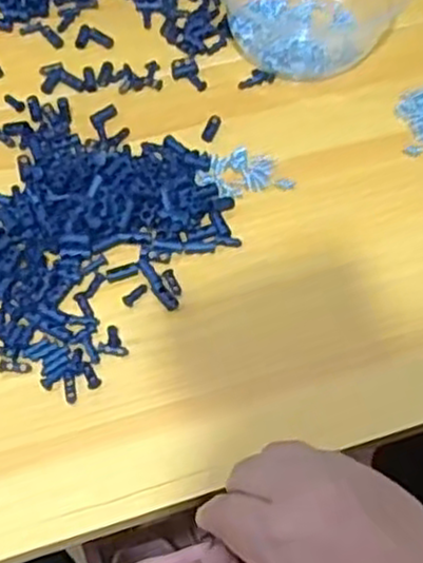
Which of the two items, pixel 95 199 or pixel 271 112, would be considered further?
pixel 271 112

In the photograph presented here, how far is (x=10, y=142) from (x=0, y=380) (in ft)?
0.559

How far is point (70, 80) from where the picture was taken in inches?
21.25

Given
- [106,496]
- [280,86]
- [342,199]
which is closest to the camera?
[106,496]

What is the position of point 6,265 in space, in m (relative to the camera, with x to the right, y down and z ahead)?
(-0.117, -0.009, 0.441)

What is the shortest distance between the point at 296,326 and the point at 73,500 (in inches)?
6.30

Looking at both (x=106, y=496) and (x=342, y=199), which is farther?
(x=342, y=199)

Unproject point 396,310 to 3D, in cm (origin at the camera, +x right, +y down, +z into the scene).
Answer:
(11.2, 1.8, 46.0)

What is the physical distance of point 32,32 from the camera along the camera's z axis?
0.568m

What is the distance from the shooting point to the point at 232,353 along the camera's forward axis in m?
0.423

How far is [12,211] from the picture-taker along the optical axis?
46.5 centimetres

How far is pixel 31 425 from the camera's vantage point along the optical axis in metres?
0.397

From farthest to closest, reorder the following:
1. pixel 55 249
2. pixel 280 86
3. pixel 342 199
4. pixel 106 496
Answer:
pixel 280 86, pixel 342 199, pixel 55 249, pixel 106 496

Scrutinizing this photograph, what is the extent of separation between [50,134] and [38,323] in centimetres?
14.4

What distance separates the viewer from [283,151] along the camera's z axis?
50.9 centimetres

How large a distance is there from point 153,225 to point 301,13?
220 millimetres

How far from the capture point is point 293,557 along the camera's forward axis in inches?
10.57

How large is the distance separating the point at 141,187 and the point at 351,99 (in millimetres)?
169

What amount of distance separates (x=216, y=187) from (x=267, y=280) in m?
0.072

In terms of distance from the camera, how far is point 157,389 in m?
0.408

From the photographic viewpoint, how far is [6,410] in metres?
0.401

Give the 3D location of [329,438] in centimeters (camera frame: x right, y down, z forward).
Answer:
(6.3, 8.3, 39.7)
